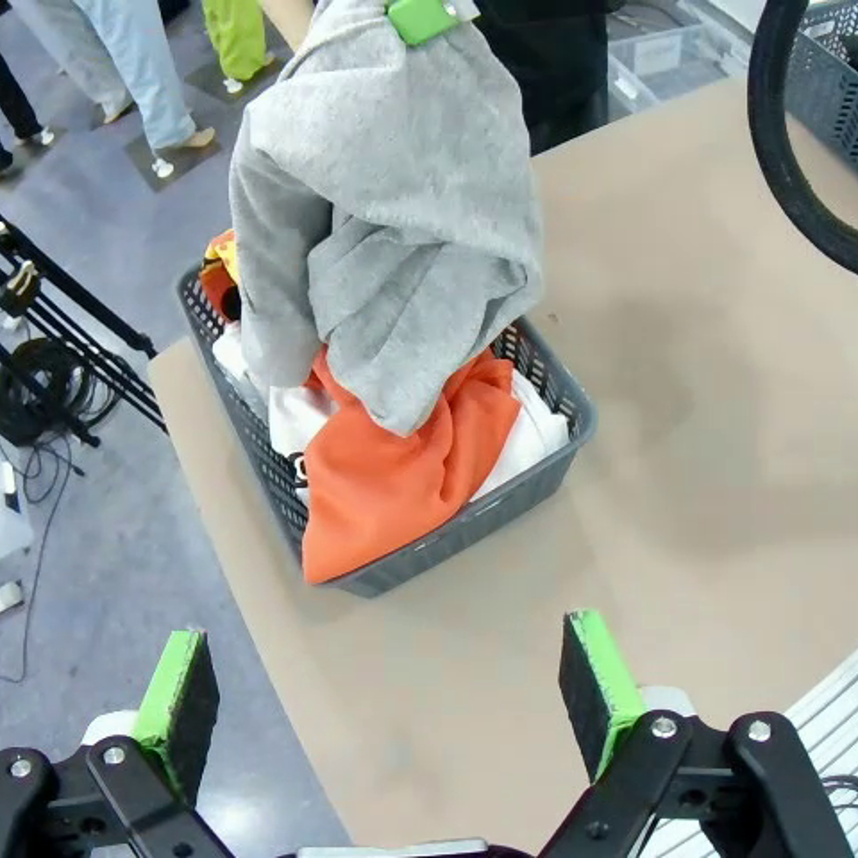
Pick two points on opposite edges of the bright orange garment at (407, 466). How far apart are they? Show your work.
Physical size: about 12.7 cm
Endpoints: (307, 468), (494, 466)
Size in the image = sqrt((494 - 307)^2 + (468 - 466)^2) = 187 px
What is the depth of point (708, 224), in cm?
59.7
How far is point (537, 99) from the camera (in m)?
0.778
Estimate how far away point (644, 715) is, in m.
0.096
